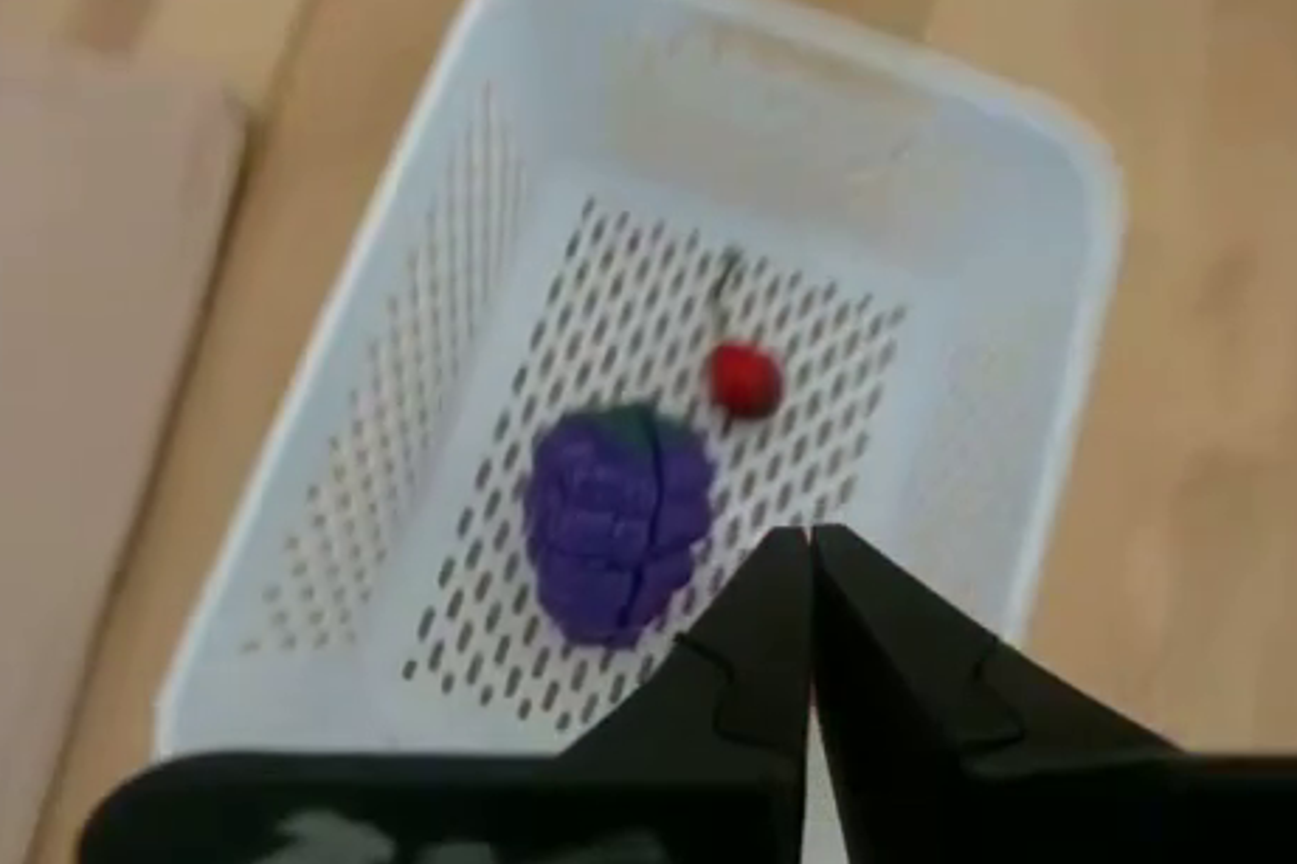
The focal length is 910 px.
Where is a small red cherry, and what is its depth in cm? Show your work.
Location: (741, 370)
Endpoints: (745, 344), (745, 417)
Size in the image = 417 - 344 = 73 px
Physical size ≈ 2.1 cm
Depth = focal length · physical size / size in the image = 910 · 2.1 / 73 = 26.2 cm
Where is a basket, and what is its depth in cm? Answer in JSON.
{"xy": [665, 122], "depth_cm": 25.6}
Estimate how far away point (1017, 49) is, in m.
0.316
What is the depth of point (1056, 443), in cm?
19.0
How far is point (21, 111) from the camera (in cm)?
27.2
